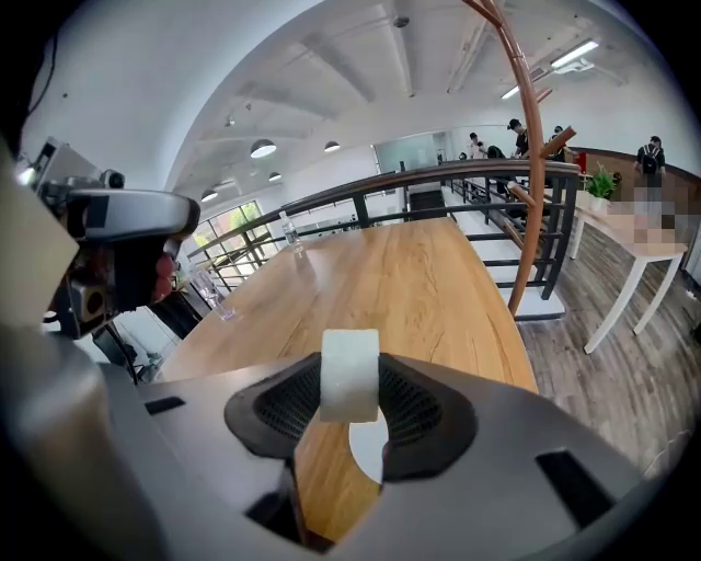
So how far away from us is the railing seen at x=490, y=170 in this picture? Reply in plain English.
The camera's distance to the railing seen at x=490, y=170 comes out to 58.0 centimeters.
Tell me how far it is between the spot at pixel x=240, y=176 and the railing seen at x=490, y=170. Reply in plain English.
The real-world distance between the spot at pixel x=240, y=176 and the railing seen at x=490, y=170 is approximately 640.3 centimeters.
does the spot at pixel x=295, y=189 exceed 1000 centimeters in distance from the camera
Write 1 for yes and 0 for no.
0
